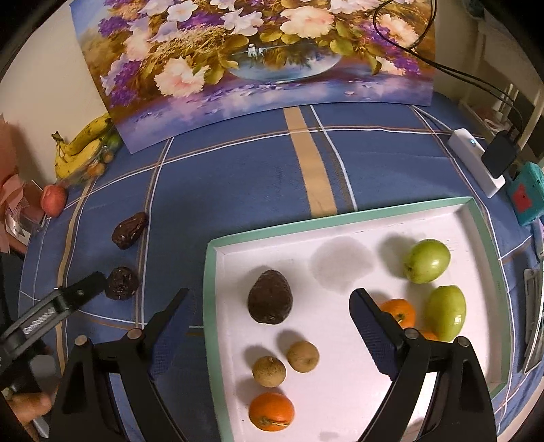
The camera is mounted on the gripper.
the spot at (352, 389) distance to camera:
13.0 cm
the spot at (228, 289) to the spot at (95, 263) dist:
22.1 cm
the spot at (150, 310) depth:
18.7 cm
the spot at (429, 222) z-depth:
17.8 cm
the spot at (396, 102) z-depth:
26.8 cm
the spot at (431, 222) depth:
17.8 cm
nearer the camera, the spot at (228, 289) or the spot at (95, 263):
The spot at (228, 289)
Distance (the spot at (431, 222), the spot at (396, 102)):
24.4 cm
